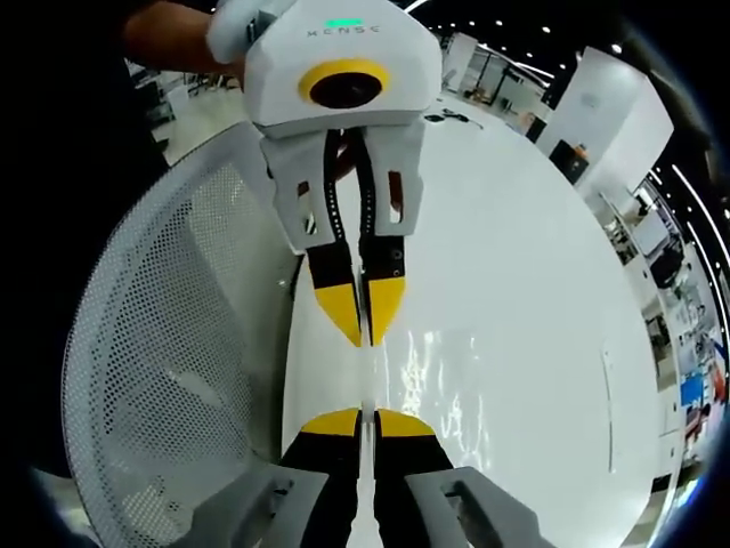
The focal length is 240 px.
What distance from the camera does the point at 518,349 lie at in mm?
276

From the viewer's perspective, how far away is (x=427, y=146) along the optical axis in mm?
514

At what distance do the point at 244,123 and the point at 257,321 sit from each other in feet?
0.724

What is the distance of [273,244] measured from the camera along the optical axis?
261 millimetres

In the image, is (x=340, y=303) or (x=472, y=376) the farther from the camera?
(x=472, y=376)

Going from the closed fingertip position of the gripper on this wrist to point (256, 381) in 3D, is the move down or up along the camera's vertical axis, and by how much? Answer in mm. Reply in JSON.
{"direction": "down", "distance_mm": 26}

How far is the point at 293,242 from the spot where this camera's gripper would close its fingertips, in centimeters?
9.9

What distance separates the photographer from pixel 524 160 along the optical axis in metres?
0.724

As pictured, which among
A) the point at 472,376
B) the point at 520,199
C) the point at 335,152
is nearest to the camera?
the point at 335,152

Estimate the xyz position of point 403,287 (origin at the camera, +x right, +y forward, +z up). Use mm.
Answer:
(22, 144, 4)

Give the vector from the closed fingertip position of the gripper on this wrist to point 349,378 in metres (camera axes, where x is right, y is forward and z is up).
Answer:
(-0.028, 0.095, -0.026)

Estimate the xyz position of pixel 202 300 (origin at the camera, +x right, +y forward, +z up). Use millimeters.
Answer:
(-139, 170, -5)

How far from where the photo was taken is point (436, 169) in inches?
17.92

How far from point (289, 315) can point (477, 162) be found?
0.622m

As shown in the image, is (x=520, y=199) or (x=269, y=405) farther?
(x=520, y=199)

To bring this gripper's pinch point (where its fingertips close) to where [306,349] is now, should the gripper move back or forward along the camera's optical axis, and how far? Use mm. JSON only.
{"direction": "forward", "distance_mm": 100}

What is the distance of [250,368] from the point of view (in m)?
0.197

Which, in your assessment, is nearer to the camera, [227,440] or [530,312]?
[227,440]

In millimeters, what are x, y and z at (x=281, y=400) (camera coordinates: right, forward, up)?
(-85, 213, -105)

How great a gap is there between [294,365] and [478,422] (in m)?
0.208

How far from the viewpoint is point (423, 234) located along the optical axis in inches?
13.38

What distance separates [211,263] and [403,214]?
0.173 meters

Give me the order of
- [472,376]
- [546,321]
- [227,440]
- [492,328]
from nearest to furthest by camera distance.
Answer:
[227,440]
[472,376]
[492,328]
[546,321]

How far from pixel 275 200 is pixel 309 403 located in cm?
17.5

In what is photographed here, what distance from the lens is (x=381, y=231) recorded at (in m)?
0.131

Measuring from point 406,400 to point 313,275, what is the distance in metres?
0.161

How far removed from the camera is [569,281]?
0.384 metres
